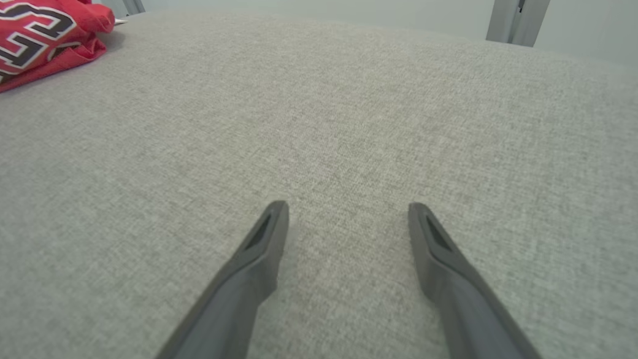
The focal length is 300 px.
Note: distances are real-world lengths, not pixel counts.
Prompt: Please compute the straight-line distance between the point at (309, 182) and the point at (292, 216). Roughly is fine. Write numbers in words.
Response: Two centimetres.

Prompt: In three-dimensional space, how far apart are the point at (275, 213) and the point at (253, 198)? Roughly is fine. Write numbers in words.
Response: Three centimetres.

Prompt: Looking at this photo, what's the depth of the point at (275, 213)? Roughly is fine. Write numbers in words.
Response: Ten centimetres.

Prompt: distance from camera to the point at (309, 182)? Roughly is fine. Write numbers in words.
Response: Thirteen centimetres.

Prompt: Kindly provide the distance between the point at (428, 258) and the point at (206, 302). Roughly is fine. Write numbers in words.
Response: Six centimetres.

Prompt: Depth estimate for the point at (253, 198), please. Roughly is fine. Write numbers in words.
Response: Twelve centimetres.

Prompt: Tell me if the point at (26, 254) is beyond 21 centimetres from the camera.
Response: No.

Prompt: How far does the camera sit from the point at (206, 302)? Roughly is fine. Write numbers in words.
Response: Seven centimetres.

